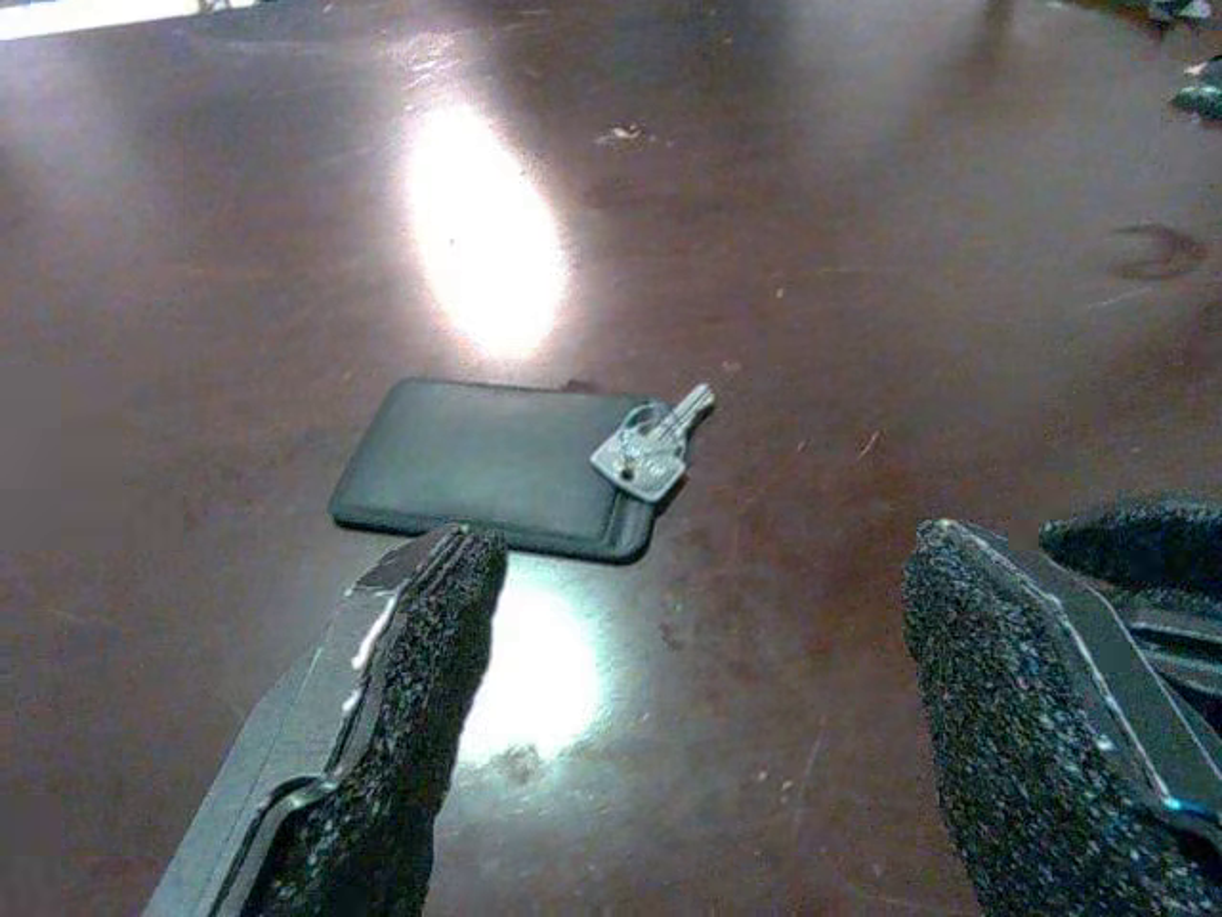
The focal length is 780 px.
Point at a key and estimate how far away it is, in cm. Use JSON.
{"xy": [642, 457], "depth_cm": 25.2}
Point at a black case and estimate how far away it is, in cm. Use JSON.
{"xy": [489, 457], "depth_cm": 26.1}
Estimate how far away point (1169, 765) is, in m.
0.06
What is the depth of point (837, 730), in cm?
19.6
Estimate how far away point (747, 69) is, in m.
0.43
